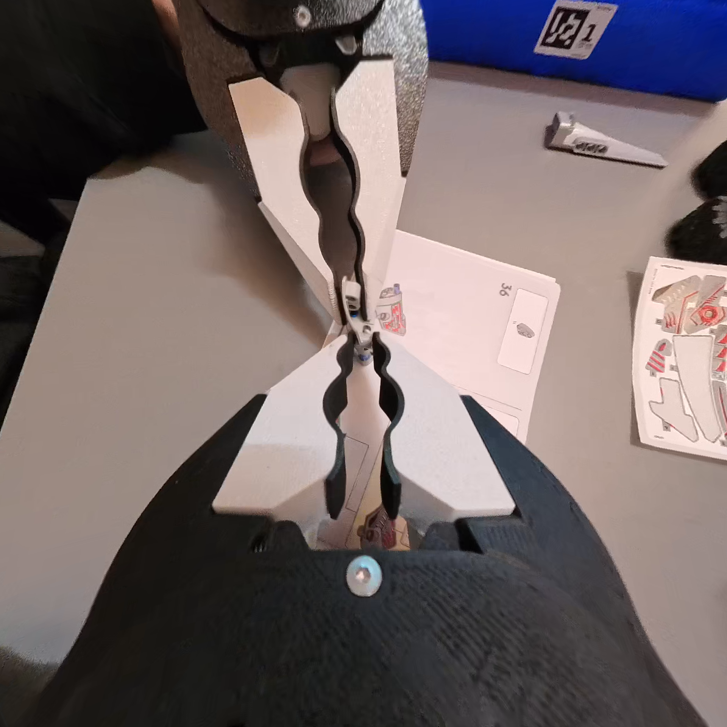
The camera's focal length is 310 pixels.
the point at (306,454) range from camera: 7.5 centimetres
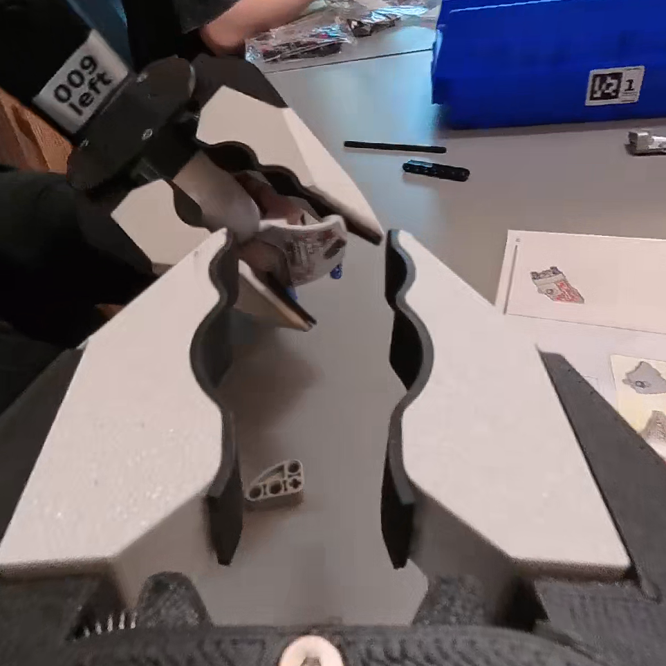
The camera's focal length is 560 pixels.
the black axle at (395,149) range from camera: 47.9 centimetres
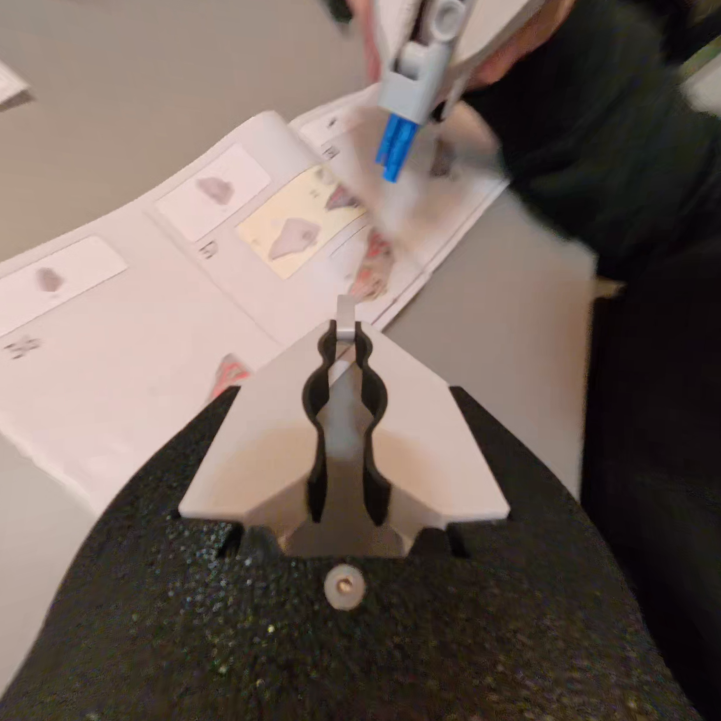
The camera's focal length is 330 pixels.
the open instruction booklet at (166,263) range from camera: 15.0 centimetres
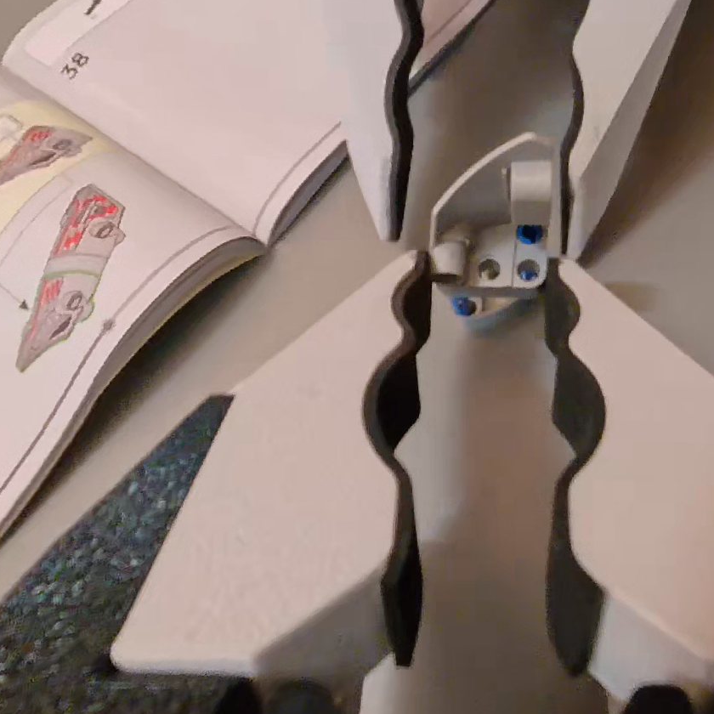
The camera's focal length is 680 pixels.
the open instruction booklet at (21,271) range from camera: 19.8 centimetres
